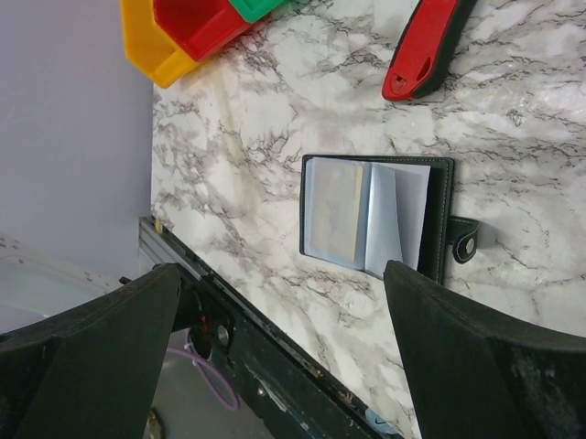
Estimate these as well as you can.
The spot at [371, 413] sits 35.2 centimetres from the camera.
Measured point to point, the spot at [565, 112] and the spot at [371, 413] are 30.4 centimetres apart.
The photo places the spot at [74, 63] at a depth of 60.2 centimetres.
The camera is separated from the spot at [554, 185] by 21.1 centimetres.
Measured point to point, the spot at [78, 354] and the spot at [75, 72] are 68.5 centimetres apart.
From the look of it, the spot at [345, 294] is 34.9 centimetres from the camera.
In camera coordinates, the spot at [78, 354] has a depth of 7.8 centimetres.
